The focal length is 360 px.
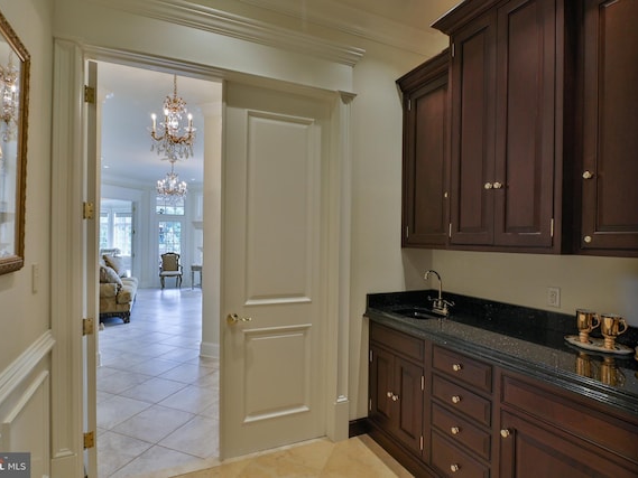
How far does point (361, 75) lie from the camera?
254cm

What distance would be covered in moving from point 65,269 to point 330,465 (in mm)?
1904

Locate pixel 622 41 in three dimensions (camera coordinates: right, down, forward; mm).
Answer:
(1202, -781, 1448)

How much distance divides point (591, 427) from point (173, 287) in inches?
395

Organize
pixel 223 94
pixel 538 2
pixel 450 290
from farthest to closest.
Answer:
pixel 450 290 > pixel 223 94 > pixel 538 2

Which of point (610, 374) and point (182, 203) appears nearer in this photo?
point (610, 374)

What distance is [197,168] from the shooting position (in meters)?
7.89

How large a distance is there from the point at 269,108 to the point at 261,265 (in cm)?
103

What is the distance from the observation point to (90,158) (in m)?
1.95

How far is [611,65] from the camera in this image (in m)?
1.48

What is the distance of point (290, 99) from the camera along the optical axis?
94.6 inches

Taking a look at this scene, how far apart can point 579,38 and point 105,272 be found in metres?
6.30

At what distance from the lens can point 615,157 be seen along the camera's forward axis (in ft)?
4.80

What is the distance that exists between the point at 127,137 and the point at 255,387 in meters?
4.83

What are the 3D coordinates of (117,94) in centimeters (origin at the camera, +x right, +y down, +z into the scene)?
(-223, -160, 393)

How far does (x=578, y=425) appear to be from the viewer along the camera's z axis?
52.8 inches

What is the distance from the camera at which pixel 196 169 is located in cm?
800

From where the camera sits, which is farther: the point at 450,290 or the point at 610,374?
the point at 450,290

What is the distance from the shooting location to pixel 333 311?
97.3 inches

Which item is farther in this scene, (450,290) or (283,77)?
(450,290)

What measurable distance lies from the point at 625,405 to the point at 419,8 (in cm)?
250

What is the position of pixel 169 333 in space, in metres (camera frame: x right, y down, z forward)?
(-2.22, 1.40, 5.29)

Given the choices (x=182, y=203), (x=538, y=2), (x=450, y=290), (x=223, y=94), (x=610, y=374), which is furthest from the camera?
(x=182, y=203)
